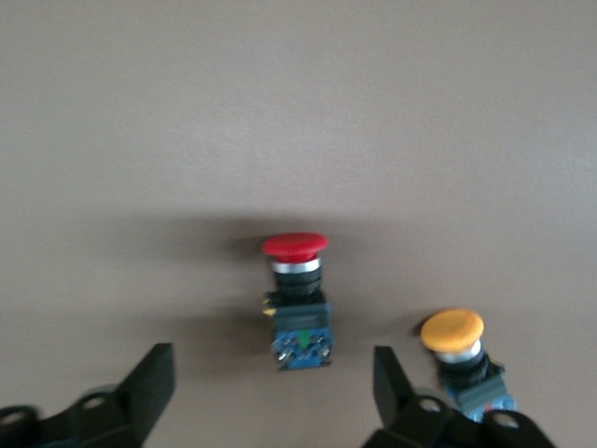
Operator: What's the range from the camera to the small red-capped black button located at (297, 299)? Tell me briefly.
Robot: Around 220 millimeters.
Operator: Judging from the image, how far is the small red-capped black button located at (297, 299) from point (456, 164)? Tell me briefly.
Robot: Around 141 millimeters, point to point.
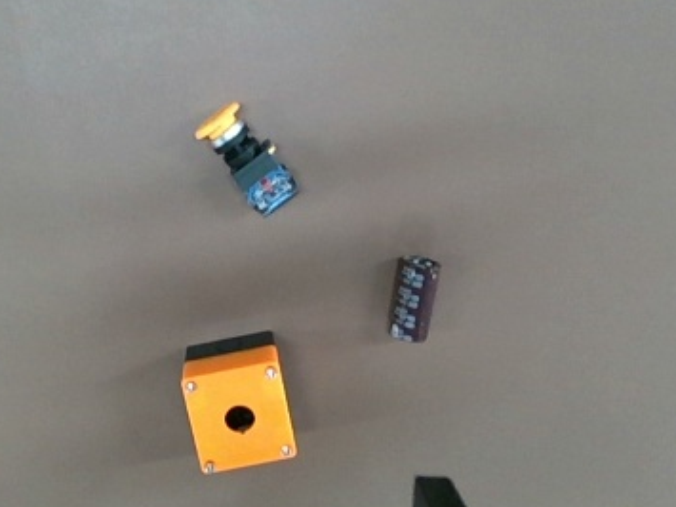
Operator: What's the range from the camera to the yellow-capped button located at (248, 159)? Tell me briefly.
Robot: Around 528 millimeters.
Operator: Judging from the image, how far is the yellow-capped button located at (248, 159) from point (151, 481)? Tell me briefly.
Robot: Around 286 millimeters, point to point.
